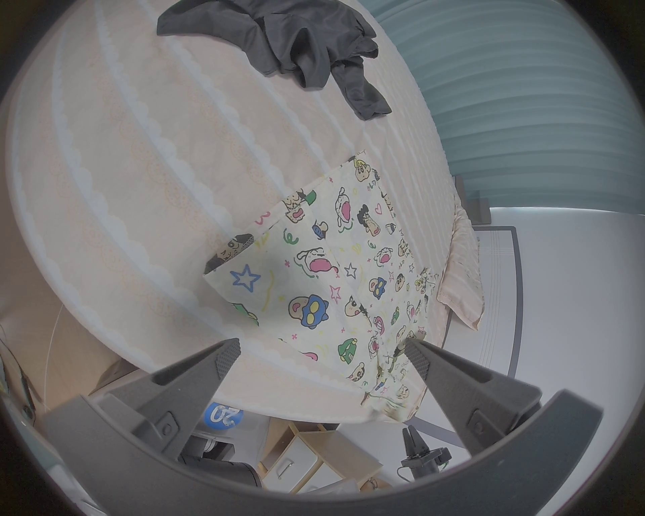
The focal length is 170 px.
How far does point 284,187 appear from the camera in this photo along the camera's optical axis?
7.42 inches

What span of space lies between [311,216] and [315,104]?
0.592ft

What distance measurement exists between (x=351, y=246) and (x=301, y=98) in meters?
0.233

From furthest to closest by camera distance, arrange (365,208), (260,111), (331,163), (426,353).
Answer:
(365,208), (331,163), (260,111), (426,353)

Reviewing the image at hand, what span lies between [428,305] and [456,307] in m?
0.312

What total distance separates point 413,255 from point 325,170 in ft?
1.096

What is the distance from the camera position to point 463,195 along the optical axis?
1233 millimetres

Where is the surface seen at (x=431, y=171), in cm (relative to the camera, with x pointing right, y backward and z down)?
(44.4, -59.1, -35.4)

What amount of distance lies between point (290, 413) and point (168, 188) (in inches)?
12.45

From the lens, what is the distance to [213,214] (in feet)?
0.466

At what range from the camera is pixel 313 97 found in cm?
20.7

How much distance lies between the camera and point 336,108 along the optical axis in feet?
0.777

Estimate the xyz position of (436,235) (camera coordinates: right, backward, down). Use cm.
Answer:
(44.6, -60.3, -8.7)

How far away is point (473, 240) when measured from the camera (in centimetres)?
92.0

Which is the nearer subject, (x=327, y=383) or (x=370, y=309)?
(x=327, y=383)

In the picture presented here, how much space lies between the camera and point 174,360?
0.384ft

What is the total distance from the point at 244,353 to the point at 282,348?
46 mm

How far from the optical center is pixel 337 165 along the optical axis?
23.9cm

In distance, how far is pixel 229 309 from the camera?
15.4 cm

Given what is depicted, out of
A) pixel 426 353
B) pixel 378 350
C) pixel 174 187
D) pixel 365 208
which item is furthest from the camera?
pixel 378 350

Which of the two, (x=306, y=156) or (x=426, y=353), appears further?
(x=306, y=156)

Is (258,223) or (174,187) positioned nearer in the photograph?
(174,187)

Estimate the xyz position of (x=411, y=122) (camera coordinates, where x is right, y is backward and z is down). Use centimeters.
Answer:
(31.4, -47.3, -47.8)
